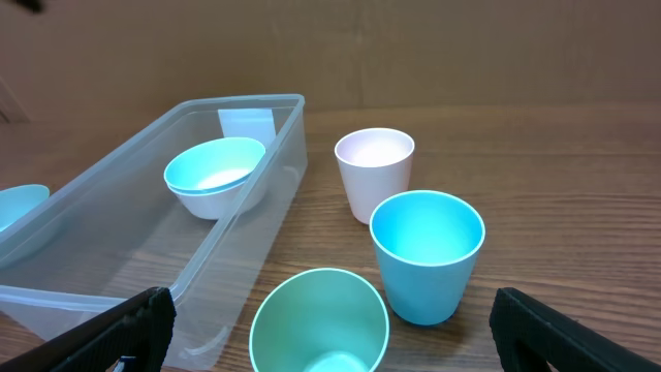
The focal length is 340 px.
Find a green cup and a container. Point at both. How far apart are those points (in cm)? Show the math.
Green cup: pixel (320, 332), depth ≈ 23.1 cm
Container: pixel (118, 242), depth ≈ 35.9 cm
Difference across the image ≈ 22.5 cm
Depth difference = 35.9 - 23.1 = 12.8 cm
Distance = √(difference across the image² + depth difference²) = √(22.5² + 12.8²) = 25.9 cm
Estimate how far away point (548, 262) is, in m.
0.291
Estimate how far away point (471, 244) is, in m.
0.233
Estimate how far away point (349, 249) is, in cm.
33.5
